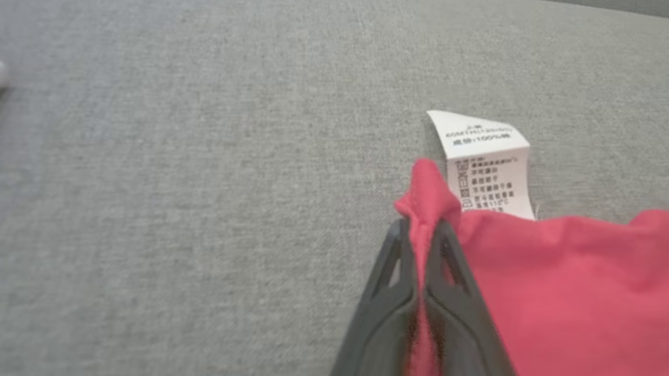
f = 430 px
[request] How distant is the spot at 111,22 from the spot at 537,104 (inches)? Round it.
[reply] 7
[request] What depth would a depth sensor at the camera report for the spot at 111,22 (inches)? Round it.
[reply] 7
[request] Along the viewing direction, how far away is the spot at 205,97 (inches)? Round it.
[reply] 6
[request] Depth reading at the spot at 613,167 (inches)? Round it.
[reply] 6
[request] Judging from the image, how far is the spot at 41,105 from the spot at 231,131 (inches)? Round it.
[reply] 2
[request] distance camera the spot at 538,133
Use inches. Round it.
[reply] 6
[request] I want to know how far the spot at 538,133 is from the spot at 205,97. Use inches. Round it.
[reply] 5
